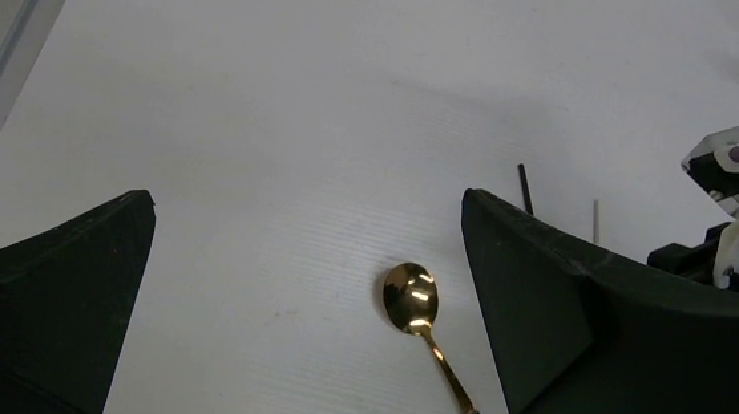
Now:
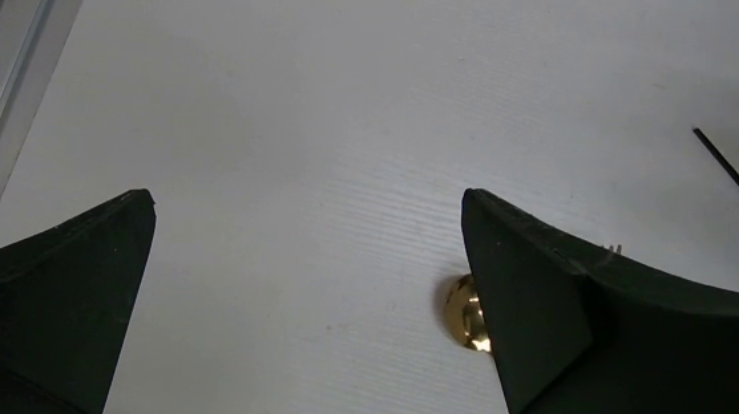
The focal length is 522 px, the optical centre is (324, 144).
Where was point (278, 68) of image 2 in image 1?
[232, 85]
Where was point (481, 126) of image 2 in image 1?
[412, 139]
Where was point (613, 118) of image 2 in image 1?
[524, 134]
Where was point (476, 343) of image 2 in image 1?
[410, 326]
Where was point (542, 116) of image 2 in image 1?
[464, 131]
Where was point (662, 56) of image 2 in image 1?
[563, 84]
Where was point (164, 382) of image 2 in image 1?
[121, 368]
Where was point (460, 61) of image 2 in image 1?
[393, 84]
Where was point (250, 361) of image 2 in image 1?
[204, 347]
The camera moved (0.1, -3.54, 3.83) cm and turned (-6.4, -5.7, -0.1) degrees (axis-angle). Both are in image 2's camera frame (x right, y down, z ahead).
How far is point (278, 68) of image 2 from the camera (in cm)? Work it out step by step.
In image 1: (232, 85)
Lens distortion: small
With the camera's turn undone = (232, 85) rotated by (6.4, 5.7, 0.1) degrees = (284, 26)
Shift in y = 26 − 68 = -42 px
Pixels from centre = 26 − 144 = -118 px
Depth = (focal length × move down − pixels from centre × move ahead) ÷ shift = (522 × (-3.54) − (-118) × 3.83) ÷ (-42) = (-1847.88 − (-451.94)) ÷ (-42) = -1395.94 ÷ (-42) = 33.2 cm
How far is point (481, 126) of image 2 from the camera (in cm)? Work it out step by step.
In image 1: (412, 139)
Lens distortion: small
With the camera's turn undone = (412, 139) rotated by (6.4, 5.7, 0.1) degrees = (467, 80)
Shift in y = 80 − 126 = -46 px
Pixels from centre = 80 − 144 = -64 px
Depth = (focal length × move down − pixels from centre × move ahead) ÷ shift = (522 × (-3.54) − (-64) × 3.83) ÷ (-46) = (-1847.88 − (-245.12)) ÷ (-46) = -1602.76 ÷ (-46) = 34.8 cm
